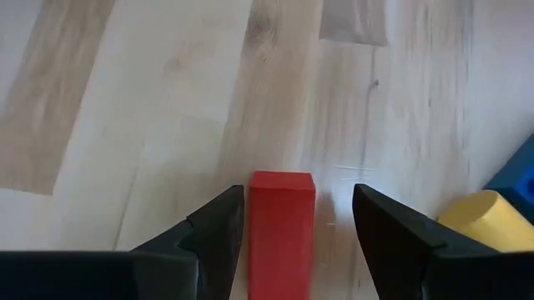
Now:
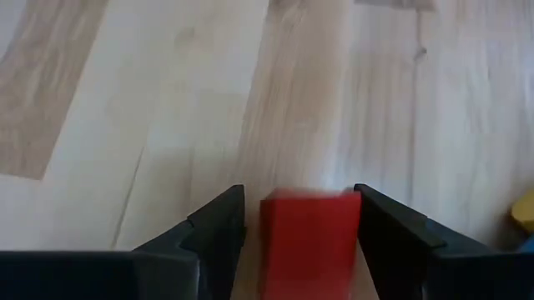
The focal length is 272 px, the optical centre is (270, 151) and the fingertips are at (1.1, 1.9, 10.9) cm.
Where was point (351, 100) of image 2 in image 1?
[313, 124]
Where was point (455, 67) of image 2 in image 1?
[402, 97]
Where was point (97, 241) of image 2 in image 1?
[100, 246]
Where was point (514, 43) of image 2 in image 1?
[452, 78]
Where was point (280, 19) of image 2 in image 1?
[255, 53]
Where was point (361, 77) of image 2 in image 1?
[322, 104]
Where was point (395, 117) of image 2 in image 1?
[349, 139]
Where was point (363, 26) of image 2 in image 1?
[325, 59]
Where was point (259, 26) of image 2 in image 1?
[235, 60]
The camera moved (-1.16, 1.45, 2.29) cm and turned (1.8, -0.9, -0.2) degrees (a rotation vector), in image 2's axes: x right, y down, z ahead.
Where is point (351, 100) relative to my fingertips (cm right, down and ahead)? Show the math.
Match in image 1: (313, 124)
Lens distortion: small
With the camera's turn undone = (313, 124) rotated by (-1.8, 0.9, 0.2) degrees = (317, 133)
Disparity in x = 317 - 351 = -34 px
Pixels from centre = 317 - 270 = 47 px
Depth = (focal length * move right - pixels from centre * move ahead) / disparity = (272 * (-1.16) - 47 * 2.29) / (-34) = (-315.52 - 107.63) / (-34) = -423.15 / (-34) = 12.4 cm
Right of the camera = (x - centre x) * depth / focal length = (351 - 270) * 12.4 / 272 = 3.7 cm
Down from the camera = (y - centre y) * depth / focal length = (100 - 151) * 12.4 / 272 = -2.3 cm
Offset = (right, down, depth) - fingertips = (3.7, -2.3, 12.4) - (1.1, 1.9, 10.9) = (2.6, -4.2, 1.5) cm
Between the fingers? no
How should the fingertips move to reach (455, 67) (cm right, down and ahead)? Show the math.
Match in image 1: (402, 97)
Lens distortion: small
With the camera's turn undone = (402, 97) rotated by (-1.8, 0.9, 0.2) degrees = (407, 106)
Disparity in x = 407 - 455 = -48 px
Pixels from centre = 407 - 270 = 137 px
Depth = (focal length * move right - pixels from centre * move ahead) / disparity = (272 * (-1.16) - 137 * 2.29) / (-48) = (-315.52 - 313.73) / (-48) = -629.25 / (-48) = 13.1 cm
Right of the camera ~ 9.1 cm
Down from the camera ~ -4.1 cm
Offset = (right, down, depth) - fingertips = (9.1, -4.1, 13.1) - (1.1, 1.9, 10.9) = (8.0, -6.0, 2.2) cm
Between the fingers? no
